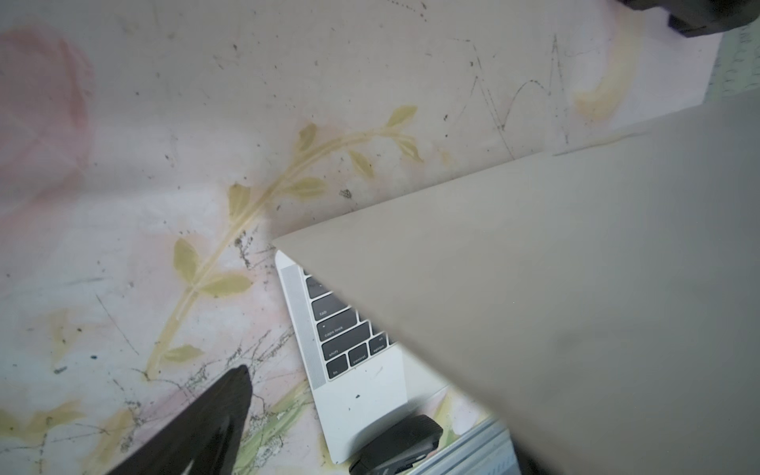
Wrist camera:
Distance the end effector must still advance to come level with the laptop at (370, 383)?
Close to 10.1 cm.
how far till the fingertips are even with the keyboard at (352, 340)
Around 9.8 cm forward.
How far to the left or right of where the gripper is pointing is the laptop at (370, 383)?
Best guess: 0.4 cm left.
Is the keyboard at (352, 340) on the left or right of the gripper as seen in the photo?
The keyboard at (352, 340)? left.
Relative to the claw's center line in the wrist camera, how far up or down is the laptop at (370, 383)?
Should be 14.3 cm down.
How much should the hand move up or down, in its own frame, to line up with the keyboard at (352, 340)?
It's 8.8 cm down in the gripper's frame.
